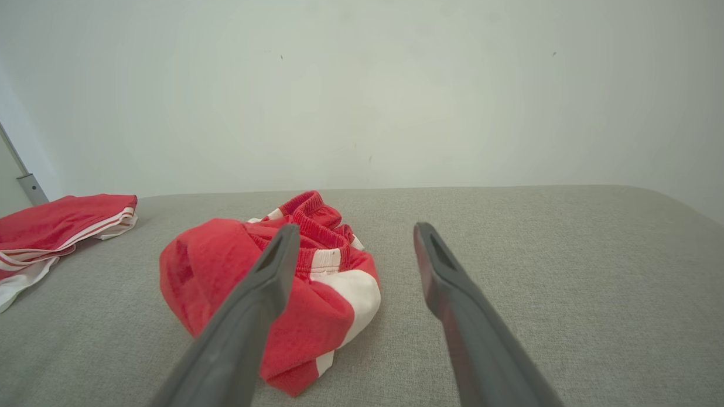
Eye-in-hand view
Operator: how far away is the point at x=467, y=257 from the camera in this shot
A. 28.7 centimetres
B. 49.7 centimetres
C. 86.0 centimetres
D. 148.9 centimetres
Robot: A.
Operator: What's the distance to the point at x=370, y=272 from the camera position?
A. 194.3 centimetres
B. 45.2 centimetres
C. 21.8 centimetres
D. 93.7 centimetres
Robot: C.
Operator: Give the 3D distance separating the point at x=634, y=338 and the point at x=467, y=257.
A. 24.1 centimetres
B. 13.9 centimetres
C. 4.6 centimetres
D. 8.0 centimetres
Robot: B.
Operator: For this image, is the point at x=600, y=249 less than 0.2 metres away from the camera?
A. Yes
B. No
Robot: B.
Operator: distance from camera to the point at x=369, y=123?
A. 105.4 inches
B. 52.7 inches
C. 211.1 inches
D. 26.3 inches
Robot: D.
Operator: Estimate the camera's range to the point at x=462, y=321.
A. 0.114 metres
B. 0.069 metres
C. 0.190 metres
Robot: B.
